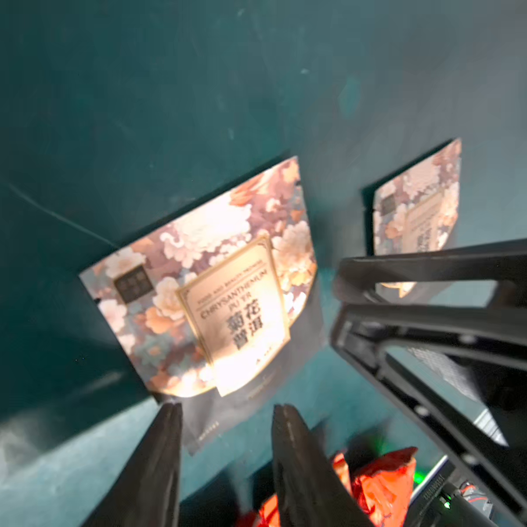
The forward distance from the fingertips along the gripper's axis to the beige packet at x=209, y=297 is 23 mm.
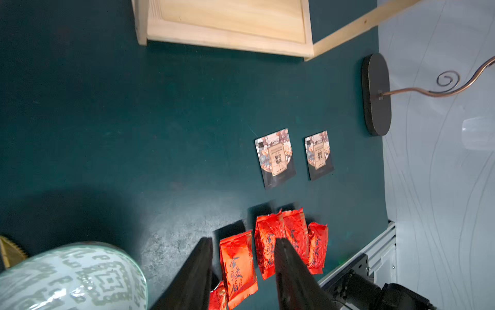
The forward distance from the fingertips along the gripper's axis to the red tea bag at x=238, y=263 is 95 mm.
